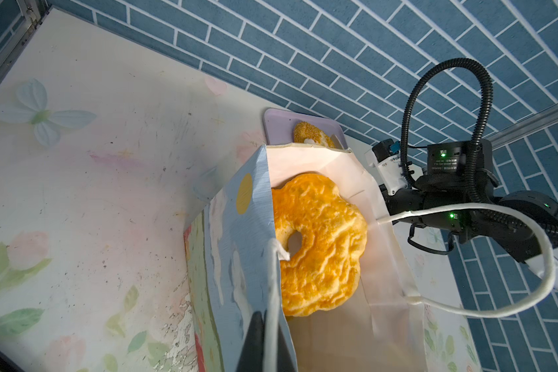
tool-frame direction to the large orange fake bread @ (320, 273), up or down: Down.
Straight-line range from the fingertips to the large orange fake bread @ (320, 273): 113 millimetres.
